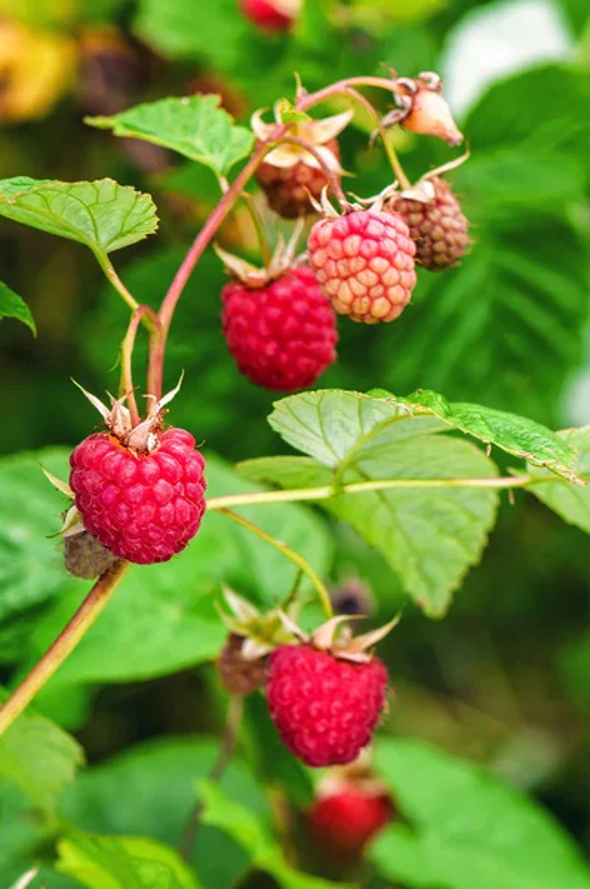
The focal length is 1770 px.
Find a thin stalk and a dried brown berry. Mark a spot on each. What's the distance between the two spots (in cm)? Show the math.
Thin stalk: pixel (365, 488), depth ~ 27.9 cm
Dried brown berry: pixel (433, 222), depth ~ 27.2 cm
Offset in the image plane ~ 4.2 cm
Depth offset = 27.9 - 27.2 = 0.7 cm
Total distance = sqrt(offset in the image plane**2 + depth offset**2) = sqrt(4.2**2 + 0.7**2) = 4.3 cm
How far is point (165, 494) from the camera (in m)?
0.237
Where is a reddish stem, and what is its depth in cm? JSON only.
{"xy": [129, 354], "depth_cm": 23.9}
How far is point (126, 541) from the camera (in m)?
0.237
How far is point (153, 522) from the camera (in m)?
0.237
